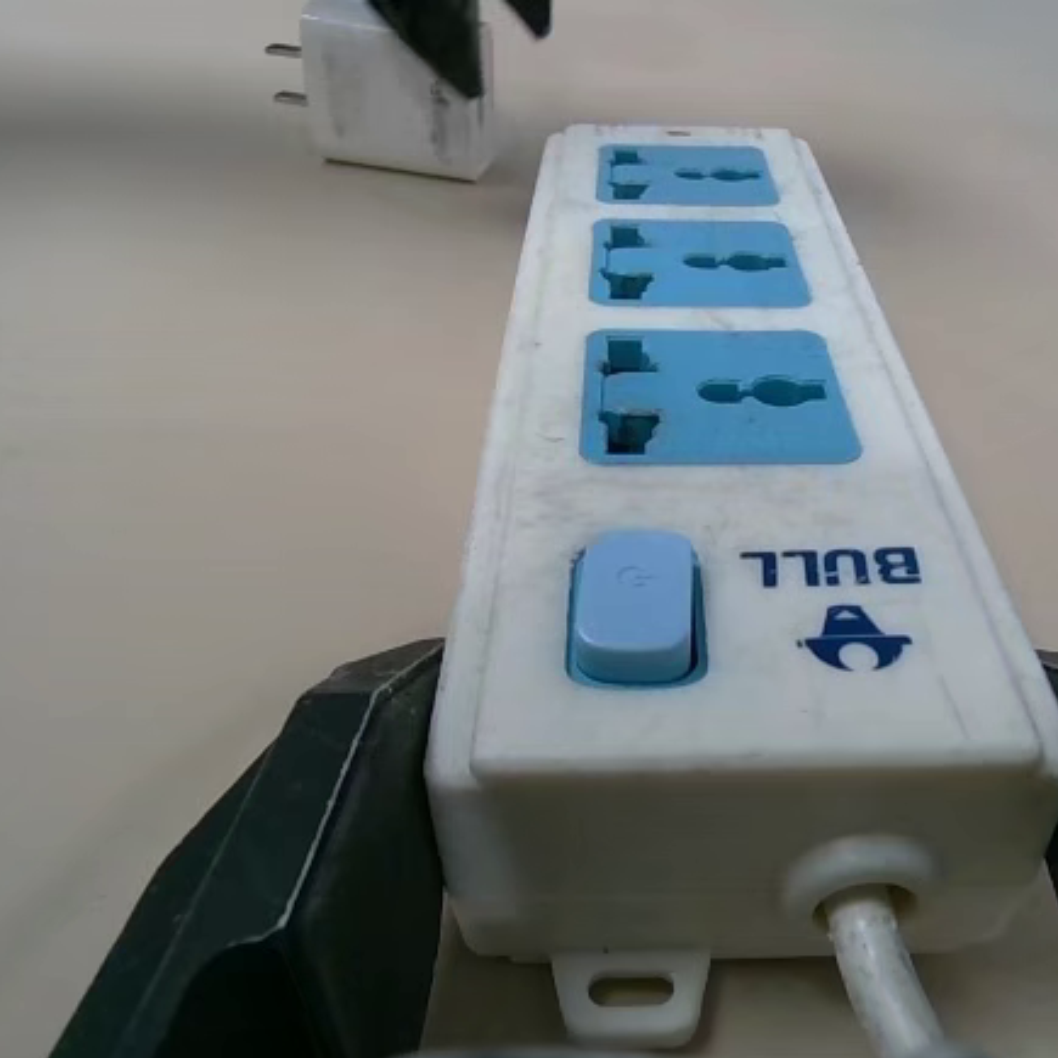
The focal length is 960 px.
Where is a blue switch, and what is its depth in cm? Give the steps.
Position in the image: (636, 577)
Edges: (572, 608), (694, 608)
Span in the image = 694 - 572 = 122 px
Actual span ~ 1.0 cm
Depth = focal length * actual span / span in the image = 960 * 1.0 / 122 = 7.9 cm
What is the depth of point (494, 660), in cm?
8.2
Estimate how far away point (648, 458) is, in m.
0.11
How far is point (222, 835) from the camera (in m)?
0.06
